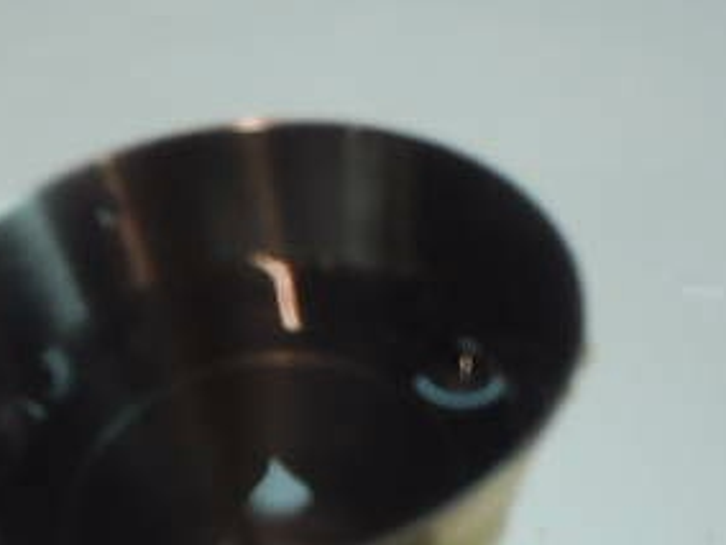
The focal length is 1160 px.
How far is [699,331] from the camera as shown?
0.802ft

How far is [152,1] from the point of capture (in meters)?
0.381

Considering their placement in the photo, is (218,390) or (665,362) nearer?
(218,390)

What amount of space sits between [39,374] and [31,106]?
0.268m

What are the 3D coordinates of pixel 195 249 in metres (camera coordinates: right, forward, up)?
(-0.013, 0.086, 0.002)

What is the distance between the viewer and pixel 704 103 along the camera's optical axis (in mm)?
311

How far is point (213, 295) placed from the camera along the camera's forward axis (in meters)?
0.088

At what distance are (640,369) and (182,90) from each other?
6.40 inches

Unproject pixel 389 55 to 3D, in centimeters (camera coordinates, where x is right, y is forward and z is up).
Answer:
(0.8, 34.3, 6.3)

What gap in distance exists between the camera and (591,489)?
0.214 meters

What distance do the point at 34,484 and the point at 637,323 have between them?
0.604 feet

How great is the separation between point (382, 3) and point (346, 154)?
0.293 meters

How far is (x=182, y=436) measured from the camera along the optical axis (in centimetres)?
9.1

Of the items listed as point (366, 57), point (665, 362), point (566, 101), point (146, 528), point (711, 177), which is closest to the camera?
point (146, 528)

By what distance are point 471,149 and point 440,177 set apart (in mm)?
222

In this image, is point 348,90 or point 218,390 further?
point 348,90

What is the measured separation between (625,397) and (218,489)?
15.2cm

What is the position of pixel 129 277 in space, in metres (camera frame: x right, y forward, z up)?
(-0.017, 0.085, 0.000)

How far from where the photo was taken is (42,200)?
8.0 centimetres

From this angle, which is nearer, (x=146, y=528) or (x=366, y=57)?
(x=146, y=528)

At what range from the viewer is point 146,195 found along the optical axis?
0.084 m

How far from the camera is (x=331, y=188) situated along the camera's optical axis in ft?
0.280

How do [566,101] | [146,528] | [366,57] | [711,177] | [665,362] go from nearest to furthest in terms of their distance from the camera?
[146,528] → [665,362] → [711,177] → [566,101] → [366,57]
